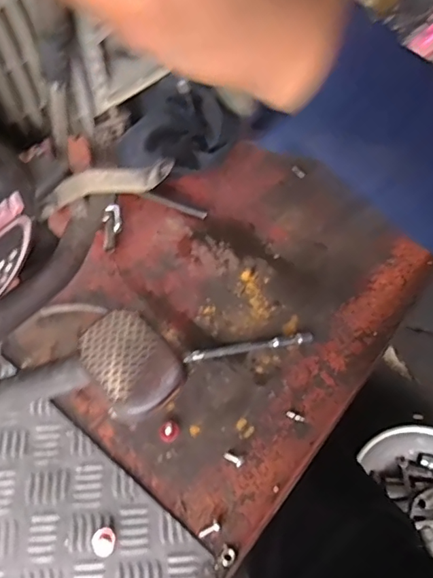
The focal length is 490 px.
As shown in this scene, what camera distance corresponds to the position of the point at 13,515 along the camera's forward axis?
45.7 cm

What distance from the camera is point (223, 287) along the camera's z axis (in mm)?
615

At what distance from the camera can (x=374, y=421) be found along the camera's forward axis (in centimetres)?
114.3

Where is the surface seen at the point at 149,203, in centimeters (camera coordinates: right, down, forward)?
(-9.2, -11.7, 68.0)

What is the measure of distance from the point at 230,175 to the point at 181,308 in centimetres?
20.6

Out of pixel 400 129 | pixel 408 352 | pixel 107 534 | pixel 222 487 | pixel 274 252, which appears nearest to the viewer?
pixel 400 129

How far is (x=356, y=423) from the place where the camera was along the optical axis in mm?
1163

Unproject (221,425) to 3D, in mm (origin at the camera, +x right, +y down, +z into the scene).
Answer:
(5, 143, 519)

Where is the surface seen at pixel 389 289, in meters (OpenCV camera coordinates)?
(0.215, 0.000, 0.625)

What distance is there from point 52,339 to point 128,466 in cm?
17.2

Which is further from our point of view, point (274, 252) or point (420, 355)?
point (420, 355)

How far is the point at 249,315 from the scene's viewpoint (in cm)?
59.8

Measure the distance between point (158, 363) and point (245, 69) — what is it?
5.19 inches

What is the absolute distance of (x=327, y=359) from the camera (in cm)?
57.8

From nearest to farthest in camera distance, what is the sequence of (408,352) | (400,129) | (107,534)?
(400,129) < (107,534) < (408,352)

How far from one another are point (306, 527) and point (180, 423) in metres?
0.225

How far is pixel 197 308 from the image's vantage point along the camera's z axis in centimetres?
59.7

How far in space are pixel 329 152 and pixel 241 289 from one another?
1.190ft

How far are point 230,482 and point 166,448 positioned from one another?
72mm

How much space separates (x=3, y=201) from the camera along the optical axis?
0.251 m

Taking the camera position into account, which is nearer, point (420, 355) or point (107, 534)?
point (107, 534)

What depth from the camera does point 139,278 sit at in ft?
2.020

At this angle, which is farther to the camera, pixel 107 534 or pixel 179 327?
pixel 179 327
